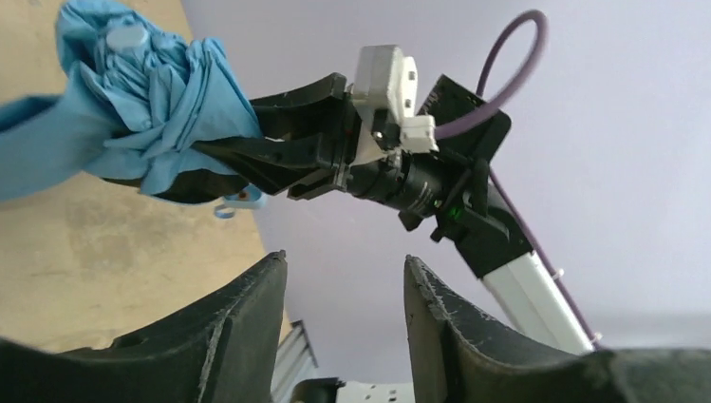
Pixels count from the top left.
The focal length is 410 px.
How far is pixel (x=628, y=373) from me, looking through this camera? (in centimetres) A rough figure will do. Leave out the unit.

3

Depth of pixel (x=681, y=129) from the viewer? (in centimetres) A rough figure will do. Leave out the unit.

68

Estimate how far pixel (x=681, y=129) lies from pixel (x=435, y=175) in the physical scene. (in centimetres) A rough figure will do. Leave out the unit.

61

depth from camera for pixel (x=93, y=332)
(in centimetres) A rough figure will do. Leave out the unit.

39

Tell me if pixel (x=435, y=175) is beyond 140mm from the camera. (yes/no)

yes

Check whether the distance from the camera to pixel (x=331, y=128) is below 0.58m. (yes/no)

yes

